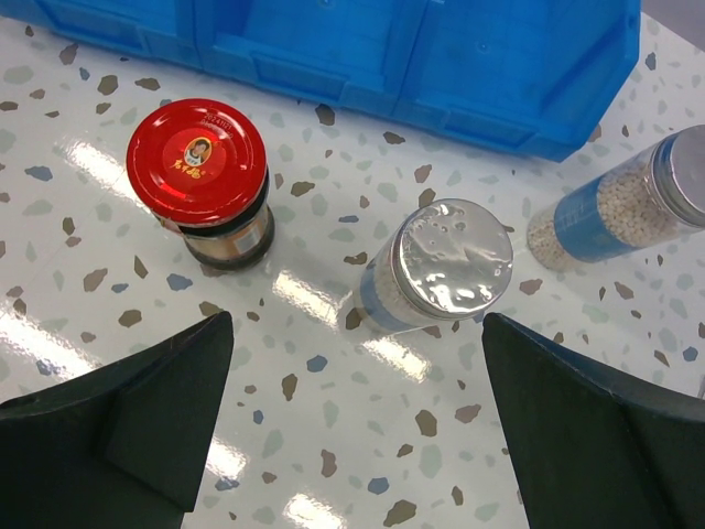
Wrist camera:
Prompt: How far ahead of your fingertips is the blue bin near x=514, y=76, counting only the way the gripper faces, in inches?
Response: 12.6 in

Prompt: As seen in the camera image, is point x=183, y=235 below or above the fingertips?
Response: Above

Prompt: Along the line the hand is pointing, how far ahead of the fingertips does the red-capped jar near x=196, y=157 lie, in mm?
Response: 94 mm

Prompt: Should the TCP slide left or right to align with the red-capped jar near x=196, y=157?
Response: Left

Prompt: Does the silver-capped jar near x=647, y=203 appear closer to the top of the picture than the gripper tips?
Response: Yes

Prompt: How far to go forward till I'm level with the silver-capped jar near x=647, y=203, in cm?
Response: 11.1 cm

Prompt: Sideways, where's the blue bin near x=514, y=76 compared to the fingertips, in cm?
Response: 14.6 cm right

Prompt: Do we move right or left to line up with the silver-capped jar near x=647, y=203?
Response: Right

